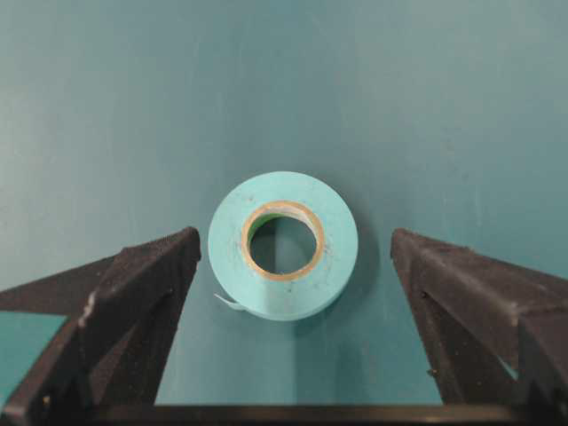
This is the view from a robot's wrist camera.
Let me know the depth of the tape seen at column 284, row 246. Report lengths in centimeters. No need to be exact. Number only. 22
camera to pixel column 49, row 379 distance pls
Report lengths in centimeters. No need to be exact. Number only. 8
What's the z-distance of pixel column 477, row 39 from the camera? Report lengths in centimeters. No need to be exact. Number only. 24
Would you say pixel column 471, row 72 is behind pixel column 38, row 334, depth-wise, from the camera's view? Reply YES or NO. YES.
Find the depth of pixel column 59, row 70. Report lengths in centimeters. No need to be exact. Number only. 25
Determine whether pixel column 557, row 216 is located at a distance greater than 40 cm from the camera. Reply YES or NO. NO.
camera to pixel column 318, row 54 distance pls
Report lengths in centimeters. No need to be exact. Number only. 24
